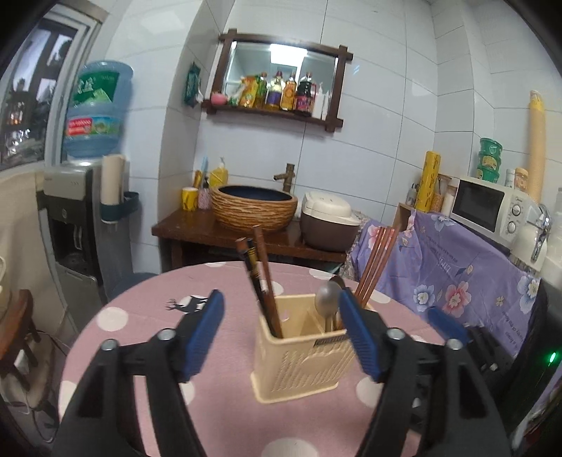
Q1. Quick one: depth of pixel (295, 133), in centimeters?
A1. 108.5cm.

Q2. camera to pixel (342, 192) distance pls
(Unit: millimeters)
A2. 1213mm.

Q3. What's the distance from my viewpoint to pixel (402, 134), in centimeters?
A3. 108.7cm.

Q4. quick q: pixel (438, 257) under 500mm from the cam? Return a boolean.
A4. False

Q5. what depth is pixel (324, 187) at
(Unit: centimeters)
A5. 119.8cm.

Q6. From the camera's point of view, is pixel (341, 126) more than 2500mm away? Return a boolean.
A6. False

